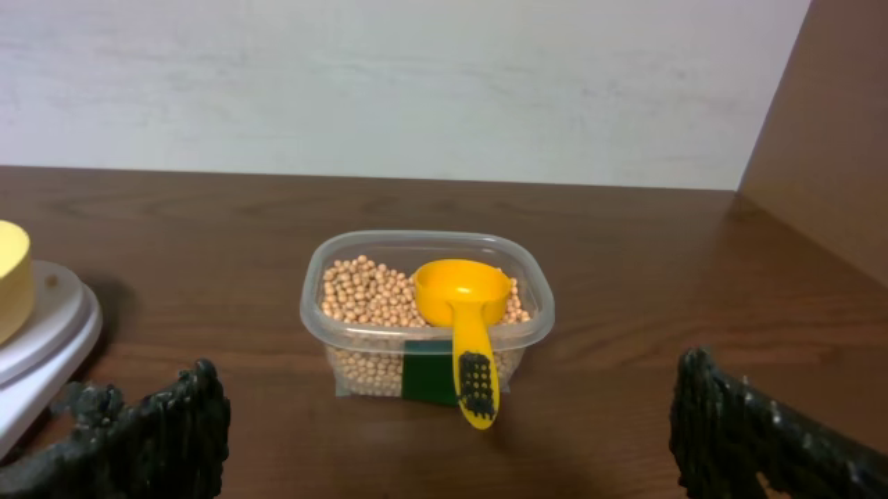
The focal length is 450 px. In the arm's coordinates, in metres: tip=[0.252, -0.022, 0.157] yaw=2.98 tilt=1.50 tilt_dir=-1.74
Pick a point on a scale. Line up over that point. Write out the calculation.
Scale: pixel (50, 312)
Going straight down, the gripper lands: below the image
Offset right in the image ≈ -0.255 m
Offset up in the image ≈ 0.172 m
Image right, in the arm's axes = (cos(yaw), sin(yaw)) = (cos(2.98), sin(2.98)) = (-0.987, 0.161)
Image up, in the arm's axes = (-sin(yaw), cos(yaw)) = (-0.161, -0.987)
Move = offset right × image right + offset up × image up = -0.255 × (-0.987, 0.161) + 0.172 × (-0.161, -0.987) = (0.224, -0.211) m
New position = tip + move = (0.252, -0.022) + (0.224, -0.211) = (0.476, -0.233) m
Length of the move = √(0.224² + (-0.211)²) = 0.308 m
Already lined up (within 0.02 m)? 0.308 ≥ 0.02, so no
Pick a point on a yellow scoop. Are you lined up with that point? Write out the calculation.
Yellow scoop: pixel (464, 289)
Going straight down, the gripper lands: below the image
Offset right in the image ≈ 0.022 m
Offset up in the image ≈ 0.198 m
Image right, in the arm's axes = (cos(yaw), sin(yaw)) = (cos(2.98), sin(2.98)) = (-0.987, 0.161)
Image up, in the arm's axes = (-sin(yaw), cos(yaw)) = (-0.161, -0.987)
Move = offset right × image right + offset up × image up = 0.022 × (-0.987, 0.161) + 0.198 × (-0.161, -0.987) = (-0.054, -0.192) m
New position = tip + move = (0.252, -0.022) + (-0.054, -0.192) = (0.198, -0.214) m
Length of the move = √((-0.054)² + (-0.192)²) = 0.199 m
Lined up (within 0.02 m)? 0.199 ≥ 0.02, so no
